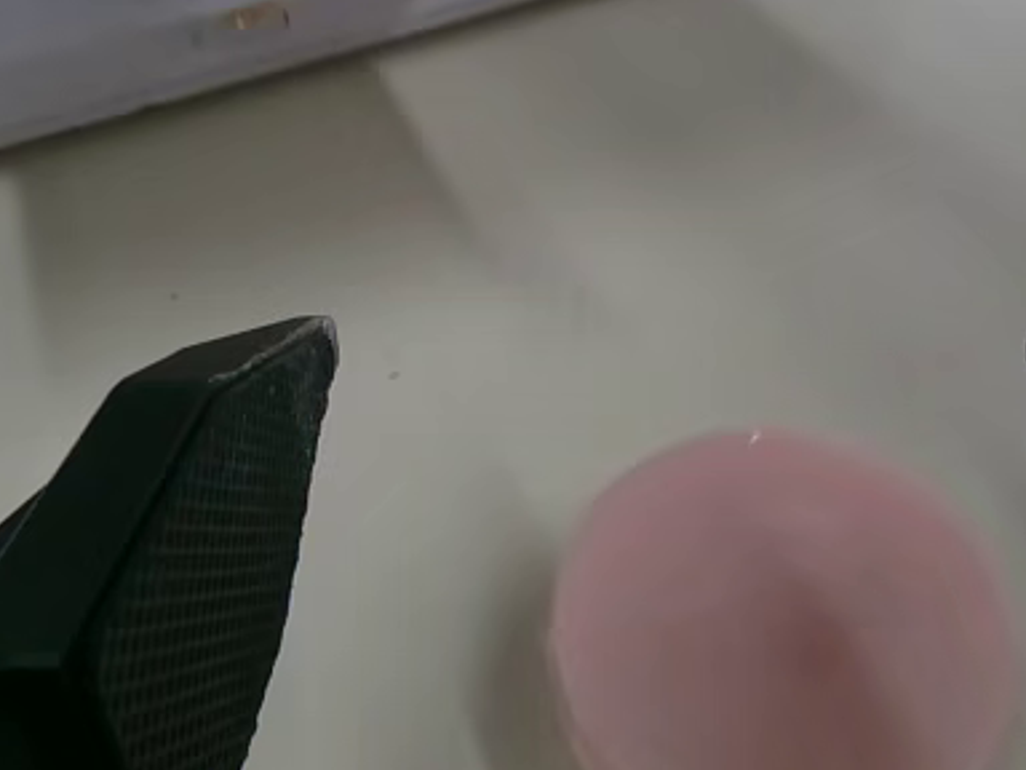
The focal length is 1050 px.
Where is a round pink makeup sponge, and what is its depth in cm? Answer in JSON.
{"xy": [786, 669], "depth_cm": 11.9}
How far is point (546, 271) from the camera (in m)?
0.181
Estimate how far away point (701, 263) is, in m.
0.180
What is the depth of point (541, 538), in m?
0.136
